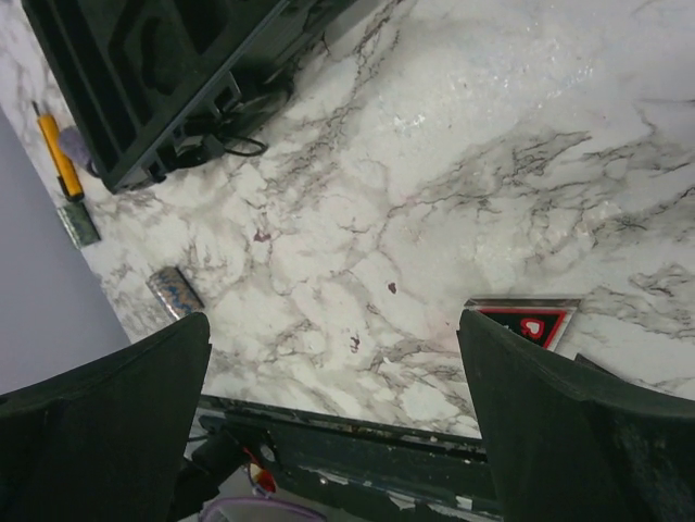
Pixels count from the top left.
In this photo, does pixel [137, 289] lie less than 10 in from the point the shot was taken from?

No.

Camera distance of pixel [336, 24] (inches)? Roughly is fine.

11 in.

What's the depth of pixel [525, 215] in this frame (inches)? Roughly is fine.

10 in.

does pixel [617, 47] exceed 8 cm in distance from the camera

Yes.

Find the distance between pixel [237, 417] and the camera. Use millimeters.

622 mm.

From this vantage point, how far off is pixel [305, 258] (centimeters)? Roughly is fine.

38 cm.

